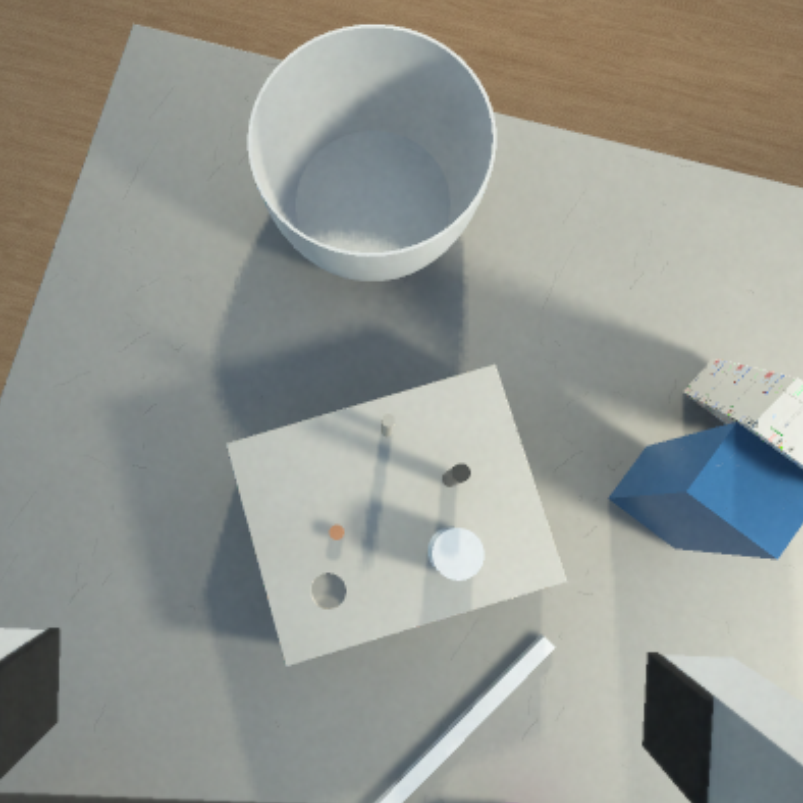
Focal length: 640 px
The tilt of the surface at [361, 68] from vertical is 7°.
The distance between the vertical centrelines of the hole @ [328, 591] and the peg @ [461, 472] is 4.2 inches.
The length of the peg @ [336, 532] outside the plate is 0.3 inches.
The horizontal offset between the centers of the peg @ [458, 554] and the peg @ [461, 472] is 1.8 inches.
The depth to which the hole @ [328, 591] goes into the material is 0.3 inches.
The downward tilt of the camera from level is 79°.
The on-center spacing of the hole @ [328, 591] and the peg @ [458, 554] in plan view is 3.2 inches.
